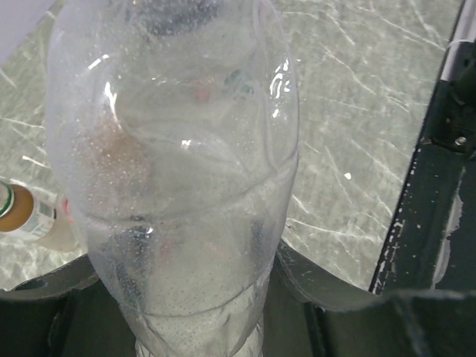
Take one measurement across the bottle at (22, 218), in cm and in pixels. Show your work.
Actual span ~ 5.0 cm
Endpoints: (16, 236), (31, 192)
Span in the image = sqrt((31 - 16)**2 + (236 - 192)**2) = 46 px
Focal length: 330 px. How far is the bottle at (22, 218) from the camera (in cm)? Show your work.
Depth = focal length * actual span / span in the image = 330 * 5.0 / 46 = 35.9 cm
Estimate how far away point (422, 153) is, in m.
0.476
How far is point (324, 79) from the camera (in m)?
0.538
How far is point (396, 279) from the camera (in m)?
0.417
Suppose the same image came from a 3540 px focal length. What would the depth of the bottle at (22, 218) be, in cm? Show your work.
Depth = focal length * actual span / span in the image = 3540 * 5.0 / 46 = 384.8 cm
